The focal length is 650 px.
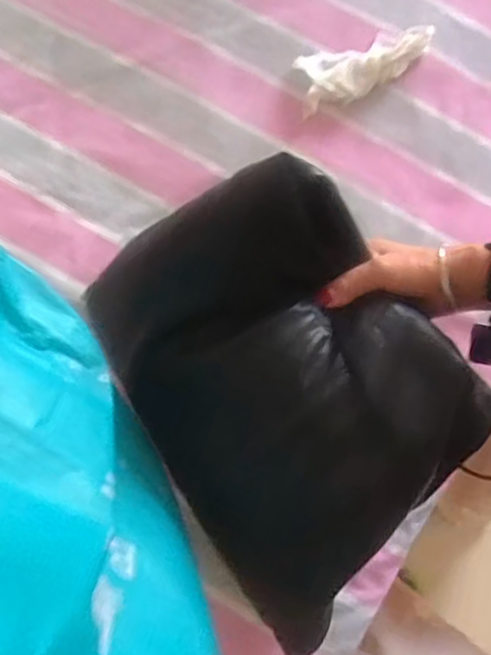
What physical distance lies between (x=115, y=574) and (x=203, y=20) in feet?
2.059

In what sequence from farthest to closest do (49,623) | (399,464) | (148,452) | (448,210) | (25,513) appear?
1. (448,210)
2. (148,452)
3. (399,464)
4. (25,513)
5. (49,623)

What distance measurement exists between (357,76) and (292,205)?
30.7 cm

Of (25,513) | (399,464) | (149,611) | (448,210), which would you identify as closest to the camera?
(25,513)

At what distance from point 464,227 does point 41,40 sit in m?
0.549

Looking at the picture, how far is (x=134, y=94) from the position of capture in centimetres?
75.0

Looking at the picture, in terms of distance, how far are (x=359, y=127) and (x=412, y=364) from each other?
35.2 centimetres

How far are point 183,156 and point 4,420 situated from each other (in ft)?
1.422

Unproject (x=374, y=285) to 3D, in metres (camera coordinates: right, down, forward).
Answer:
(0.107, -0.035, 0.540)

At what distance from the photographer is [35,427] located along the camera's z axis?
407 mm

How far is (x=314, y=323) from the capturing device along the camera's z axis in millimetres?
543

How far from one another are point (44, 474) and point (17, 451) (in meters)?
0.021

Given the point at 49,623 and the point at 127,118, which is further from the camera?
the point at 127,118

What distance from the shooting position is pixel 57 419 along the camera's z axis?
0.427m

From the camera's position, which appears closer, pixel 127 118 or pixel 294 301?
pixel 294 301

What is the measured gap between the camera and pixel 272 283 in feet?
1.800

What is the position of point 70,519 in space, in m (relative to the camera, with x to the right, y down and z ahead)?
(-0.103, 0.112, 0.385)

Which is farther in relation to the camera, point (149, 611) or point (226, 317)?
point (226, 317)

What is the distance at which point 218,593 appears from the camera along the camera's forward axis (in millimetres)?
644

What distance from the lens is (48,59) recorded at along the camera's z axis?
2.492ft

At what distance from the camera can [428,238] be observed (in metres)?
0.732

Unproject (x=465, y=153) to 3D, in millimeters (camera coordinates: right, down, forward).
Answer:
(256, -202, 750)

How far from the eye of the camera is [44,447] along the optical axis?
40.2 centimetres
